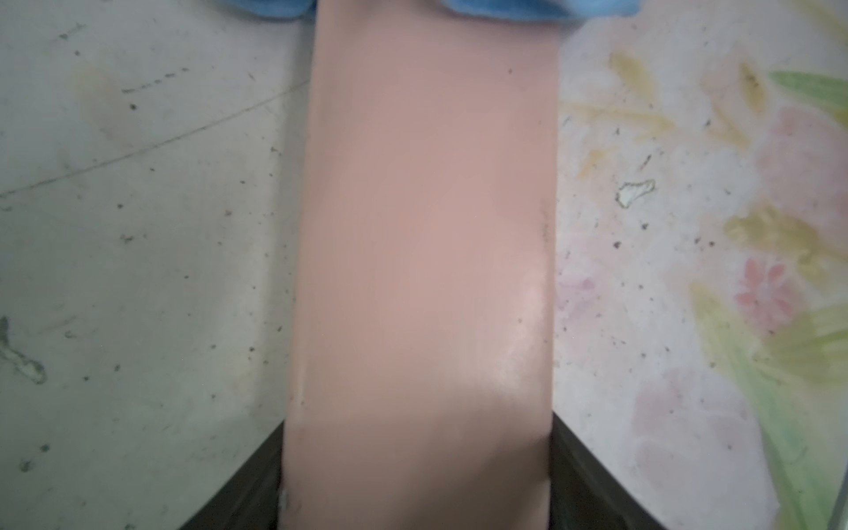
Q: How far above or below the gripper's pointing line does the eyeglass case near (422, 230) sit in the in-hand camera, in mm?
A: Up: 57 mm.
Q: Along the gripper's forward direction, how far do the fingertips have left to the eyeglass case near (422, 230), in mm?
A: 17 mm.
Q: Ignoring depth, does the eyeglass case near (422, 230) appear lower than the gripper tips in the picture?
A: No.
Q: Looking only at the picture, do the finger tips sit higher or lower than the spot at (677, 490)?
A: Higher.
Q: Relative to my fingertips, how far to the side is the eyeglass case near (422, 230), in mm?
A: Right: 1 mm.
